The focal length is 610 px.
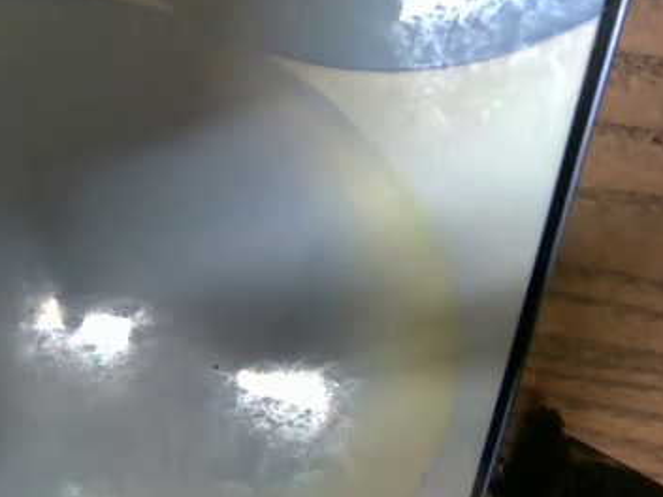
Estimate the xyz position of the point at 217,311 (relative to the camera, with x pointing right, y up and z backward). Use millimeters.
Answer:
(-14, -8, -72)

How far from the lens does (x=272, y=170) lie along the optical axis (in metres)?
0.065

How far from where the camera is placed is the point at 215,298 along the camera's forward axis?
71 mm

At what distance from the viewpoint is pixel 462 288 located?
7.4cm

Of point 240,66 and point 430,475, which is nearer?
point 240,66

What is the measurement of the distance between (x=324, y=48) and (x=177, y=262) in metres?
0.028

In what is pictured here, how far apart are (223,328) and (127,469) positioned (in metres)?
0.027

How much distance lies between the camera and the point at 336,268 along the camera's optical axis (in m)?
0.071

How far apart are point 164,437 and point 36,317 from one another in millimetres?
24

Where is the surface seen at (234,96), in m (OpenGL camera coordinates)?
(-0.010, 0.015, -0.061)

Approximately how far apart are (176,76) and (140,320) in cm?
3.0

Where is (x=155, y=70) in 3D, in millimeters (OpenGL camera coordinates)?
(-18, 18, -59)

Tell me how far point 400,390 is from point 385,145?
0.033 metres

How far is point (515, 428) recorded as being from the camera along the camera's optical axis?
9.9 centimetres

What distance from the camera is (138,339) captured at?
73 millimetres

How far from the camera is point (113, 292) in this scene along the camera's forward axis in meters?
0.070

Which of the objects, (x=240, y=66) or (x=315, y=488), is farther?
(x=315, y=488)

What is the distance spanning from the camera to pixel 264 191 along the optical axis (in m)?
0.066

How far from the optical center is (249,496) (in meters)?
0.087
